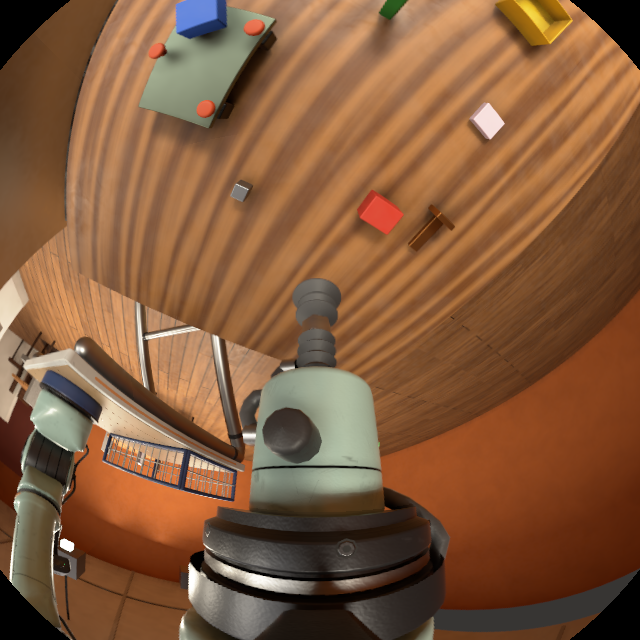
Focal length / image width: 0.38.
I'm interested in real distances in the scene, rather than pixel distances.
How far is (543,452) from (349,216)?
3.86m

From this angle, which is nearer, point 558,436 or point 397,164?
point 397,164

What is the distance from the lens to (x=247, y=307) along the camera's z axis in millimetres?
476

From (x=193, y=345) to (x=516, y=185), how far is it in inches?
80.86

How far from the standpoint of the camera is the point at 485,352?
6.114ft

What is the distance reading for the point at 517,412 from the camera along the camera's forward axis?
257.2 cm

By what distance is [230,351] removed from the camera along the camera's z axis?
71.33 inches

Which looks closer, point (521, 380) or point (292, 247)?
point (292, 247)

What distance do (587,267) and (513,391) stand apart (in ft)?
6.99

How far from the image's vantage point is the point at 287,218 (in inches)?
13.60

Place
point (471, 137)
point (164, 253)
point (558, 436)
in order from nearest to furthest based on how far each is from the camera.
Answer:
1. point (471, 137)
2. point (164, 253)
3. point (558, 436)

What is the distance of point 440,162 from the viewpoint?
27.1 centimetres

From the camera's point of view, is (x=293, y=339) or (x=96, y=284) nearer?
(x=293, y=339)

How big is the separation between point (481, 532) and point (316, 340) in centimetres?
434.5

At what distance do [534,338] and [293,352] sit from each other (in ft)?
8.08

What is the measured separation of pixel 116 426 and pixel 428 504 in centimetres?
456.5

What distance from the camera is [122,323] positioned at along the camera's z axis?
5.218 feet

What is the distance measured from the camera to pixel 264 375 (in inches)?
80.87

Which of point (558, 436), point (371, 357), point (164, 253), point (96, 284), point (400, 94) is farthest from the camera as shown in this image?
point (558, 436)

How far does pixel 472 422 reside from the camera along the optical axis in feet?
10.46

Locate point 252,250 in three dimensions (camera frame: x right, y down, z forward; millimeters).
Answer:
(-112, -115, 384)

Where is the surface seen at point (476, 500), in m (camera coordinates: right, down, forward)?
(2.351, 2.712, 2.425)

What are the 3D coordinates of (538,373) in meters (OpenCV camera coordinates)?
(2.921, 0.715, 2.293)
